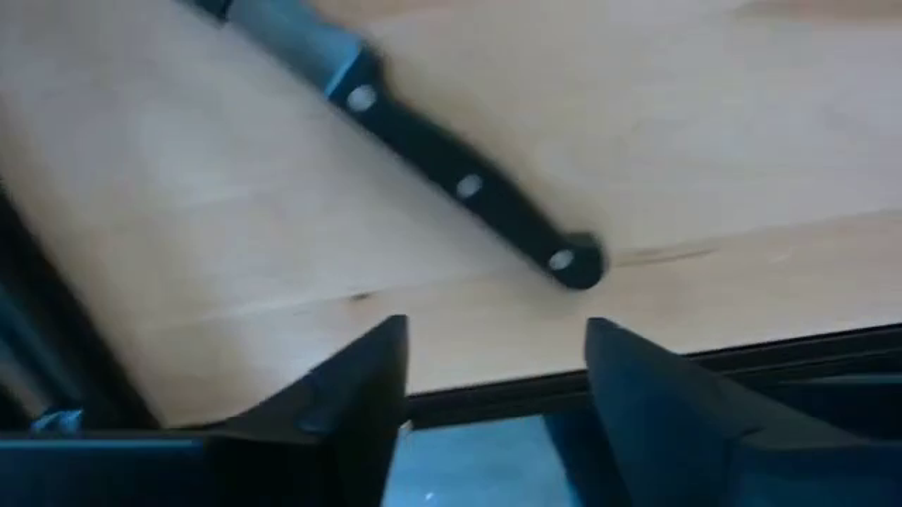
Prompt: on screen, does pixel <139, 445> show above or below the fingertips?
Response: Below

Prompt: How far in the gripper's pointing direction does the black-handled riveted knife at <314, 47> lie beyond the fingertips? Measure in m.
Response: 0.044 meters

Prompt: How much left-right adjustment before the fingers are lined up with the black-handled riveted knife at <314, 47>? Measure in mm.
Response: Left 50 millimeters

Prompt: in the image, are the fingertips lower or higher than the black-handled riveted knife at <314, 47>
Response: Lower

